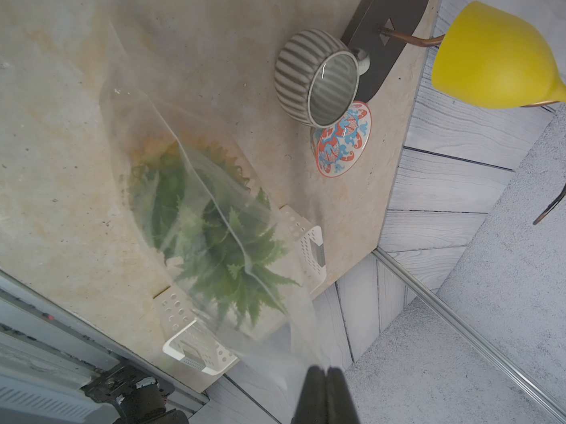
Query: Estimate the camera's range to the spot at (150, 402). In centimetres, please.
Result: Approximately 50.5 cm.
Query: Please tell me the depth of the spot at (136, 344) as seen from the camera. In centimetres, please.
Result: Approximately 48.8 cm.
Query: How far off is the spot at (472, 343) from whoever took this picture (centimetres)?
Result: Approximately 75.8 cm.
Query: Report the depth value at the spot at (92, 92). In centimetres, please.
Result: Approximately 27.1 cm.
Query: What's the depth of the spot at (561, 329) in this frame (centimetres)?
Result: Approximately 54.6 cm.
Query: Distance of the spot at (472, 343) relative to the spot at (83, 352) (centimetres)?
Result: Approximately 95.9 cm.
